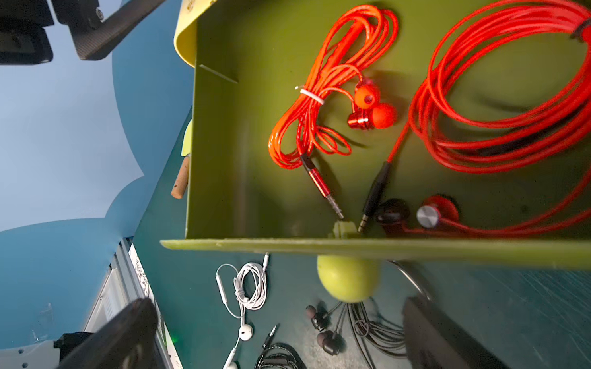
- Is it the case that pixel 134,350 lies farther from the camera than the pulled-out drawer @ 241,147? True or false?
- False
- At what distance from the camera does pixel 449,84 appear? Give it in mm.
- 130 mm
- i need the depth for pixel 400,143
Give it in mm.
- 148 mm
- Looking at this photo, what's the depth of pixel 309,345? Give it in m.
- 0.298 m
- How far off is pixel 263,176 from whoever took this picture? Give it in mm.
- 188 mm
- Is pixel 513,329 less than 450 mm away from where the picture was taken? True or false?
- True
